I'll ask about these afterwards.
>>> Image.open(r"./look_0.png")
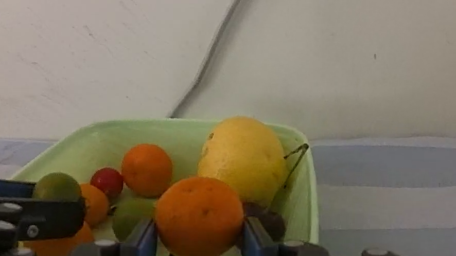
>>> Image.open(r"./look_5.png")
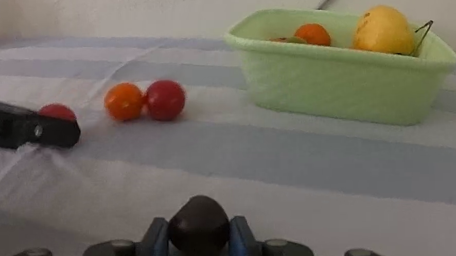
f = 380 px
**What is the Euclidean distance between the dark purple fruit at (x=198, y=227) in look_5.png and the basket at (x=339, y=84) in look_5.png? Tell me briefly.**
15 cm

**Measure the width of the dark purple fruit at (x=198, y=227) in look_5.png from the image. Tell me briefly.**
2 cm

